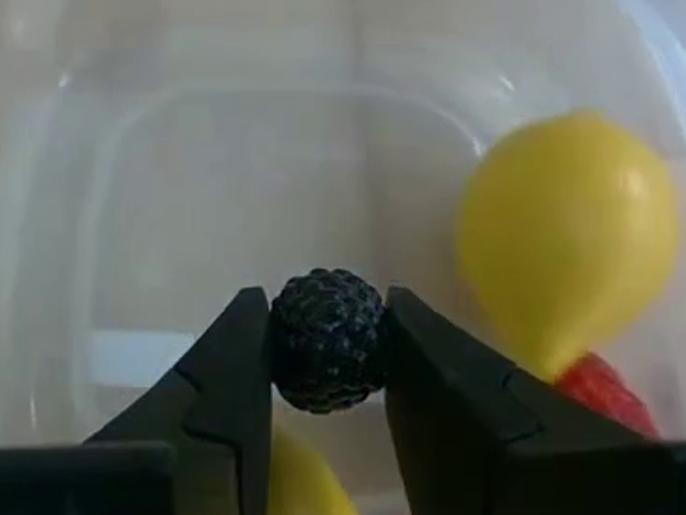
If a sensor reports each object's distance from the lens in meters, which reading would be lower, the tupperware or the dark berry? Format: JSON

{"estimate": "the dark berry"}

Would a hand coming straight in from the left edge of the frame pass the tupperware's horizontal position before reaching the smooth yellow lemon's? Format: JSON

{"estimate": "yes"}

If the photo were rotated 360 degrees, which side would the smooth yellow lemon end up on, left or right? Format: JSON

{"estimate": "right"}

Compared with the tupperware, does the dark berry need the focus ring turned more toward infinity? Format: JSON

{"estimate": "no"}

